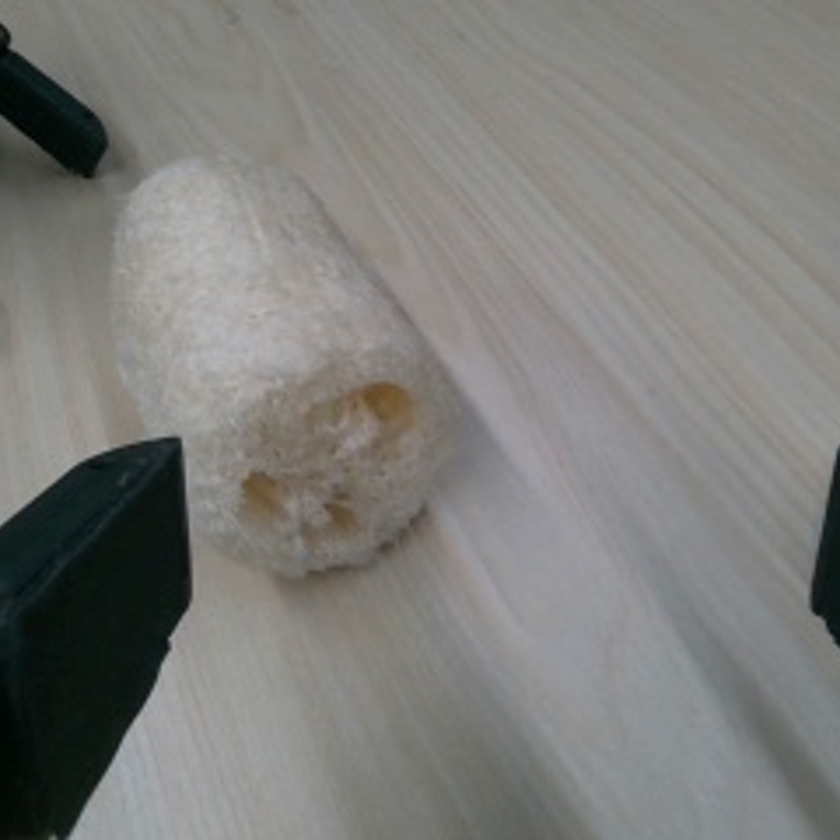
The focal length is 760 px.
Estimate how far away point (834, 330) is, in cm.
22.2
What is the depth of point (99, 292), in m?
0.244
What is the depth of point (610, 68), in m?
0.310
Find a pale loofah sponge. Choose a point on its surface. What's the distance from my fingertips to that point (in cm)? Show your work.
Where the fingertips would meet: at (486, 464), depth ≈ 11.2 cm
Pale loofah sponge: at (281, 369), depth ≈ 14.3 cm
Ahead = object depth - fingertip depth = 14.3 - 11.2 = 3.1 cm
Right of the fingertips ≈ -3.6 cm
Down from the fingertips ≈ -1.6 cm
Total distance = sqrt(ahead^2 + right^2 + down^2) = sqrt(3.1^2 + (-3.6)^2 + (-1.6)^2) = 5.0 cm
